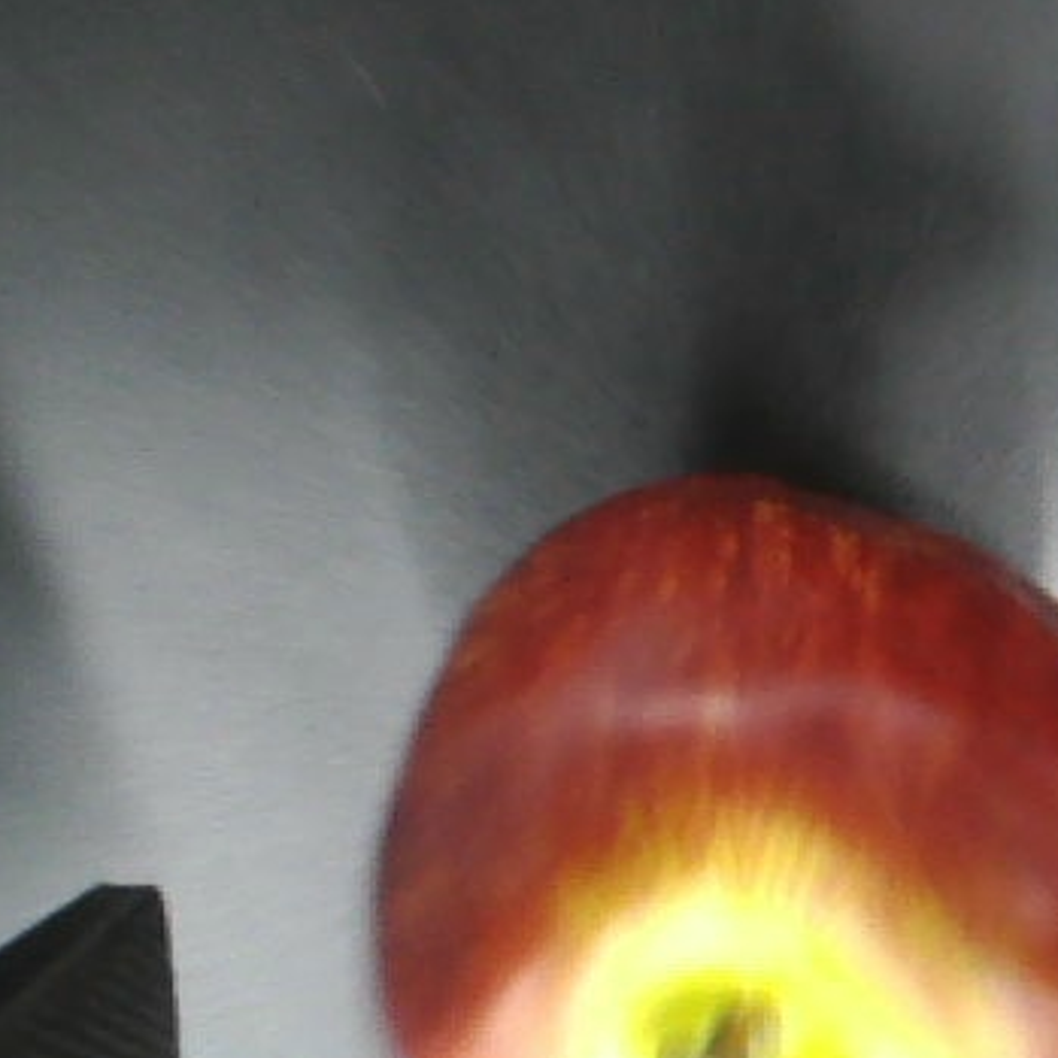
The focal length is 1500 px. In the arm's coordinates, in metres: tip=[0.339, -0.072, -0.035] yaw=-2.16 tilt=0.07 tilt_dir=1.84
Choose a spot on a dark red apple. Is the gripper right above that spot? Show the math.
Dark red apple: pixel (792, 847)
Spot straight below the gripper: (714, 1008)
Gap right in the image ~ 0.006 m
Gap up in the image ~ 0.022 m
Image right, in the arm's axes = (cos(yaw), sin(yaw)) = (cos(-2.16), sin(-2.16)) = (-0.556, -0.831)
Image up, in the arm's axes = (-sin(yaw), cos(yaw)) = (0.831, -0.556)
Move = gap right * image right + gap up * image up = 0.006 * (-0.556, -0.831) + 0.022 * (0.831, -0.556) = (0.015, -0.017) m
Goal = tip + move = (0.339, -0.072) + (0.015, -0.017) = (0.354, -0.089) m
Distance to move = sqrt(0.015**2 + (-0.017)**2) = 0.023 m
Lined up (within 0.02 m)? 0.023 >= 0.02, so no
